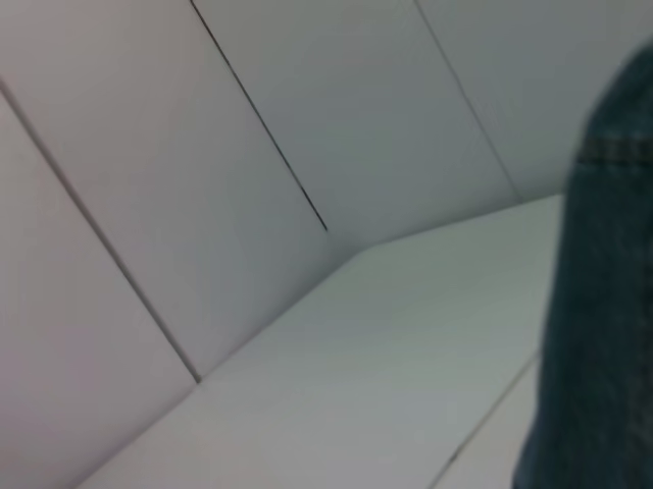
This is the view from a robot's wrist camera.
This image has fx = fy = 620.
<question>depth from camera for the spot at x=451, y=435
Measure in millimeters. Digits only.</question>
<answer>423</answer>
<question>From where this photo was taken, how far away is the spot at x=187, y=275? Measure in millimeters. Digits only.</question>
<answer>924</answer>
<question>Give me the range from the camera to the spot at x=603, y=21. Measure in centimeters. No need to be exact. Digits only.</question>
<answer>67</answer>
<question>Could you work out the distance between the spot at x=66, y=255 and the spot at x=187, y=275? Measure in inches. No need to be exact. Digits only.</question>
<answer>7</answer>
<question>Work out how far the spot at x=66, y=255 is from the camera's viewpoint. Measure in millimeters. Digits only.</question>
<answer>833</answer>
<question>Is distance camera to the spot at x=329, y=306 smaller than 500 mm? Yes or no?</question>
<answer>no</answer>
